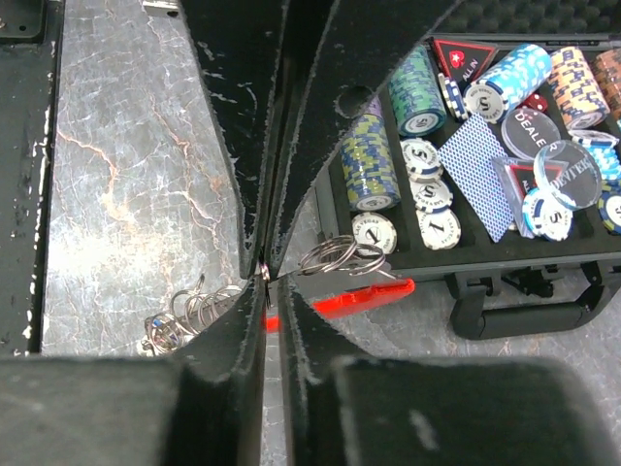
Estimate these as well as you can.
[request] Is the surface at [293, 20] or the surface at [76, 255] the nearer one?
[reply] the surface at [293, 20]
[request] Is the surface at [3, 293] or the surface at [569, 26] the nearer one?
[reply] the surface at [3, 293]
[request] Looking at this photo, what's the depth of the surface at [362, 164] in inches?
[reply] 12.3 inches
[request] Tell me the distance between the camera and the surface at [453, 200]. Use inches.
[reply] 13.6 inches
